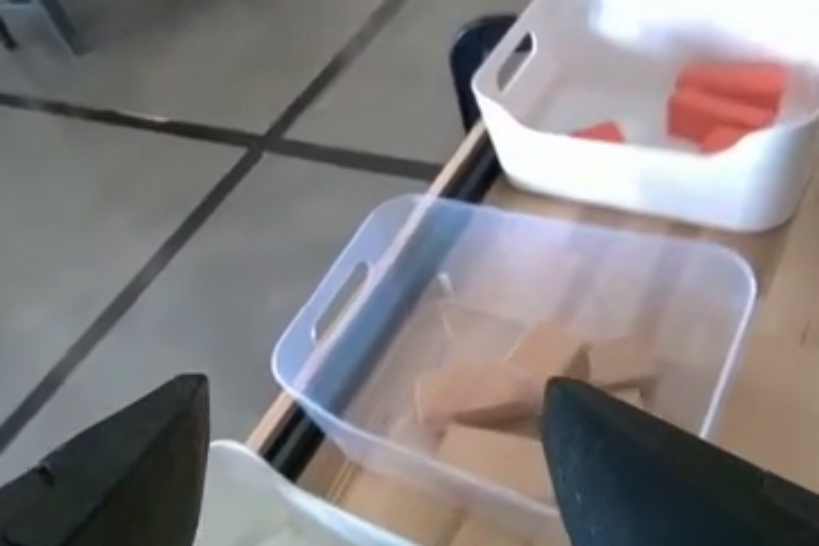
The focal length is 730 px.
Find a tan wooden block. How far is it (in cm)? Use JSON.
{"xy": [465, 393], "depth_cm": 39.1}
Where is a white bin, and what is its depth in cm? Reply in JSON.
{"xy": [617, 30], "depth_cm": 52.1}
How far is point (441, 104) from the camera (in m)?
2.238
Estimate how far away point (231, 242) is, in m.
2.097
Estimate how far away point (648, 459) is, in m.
0.080
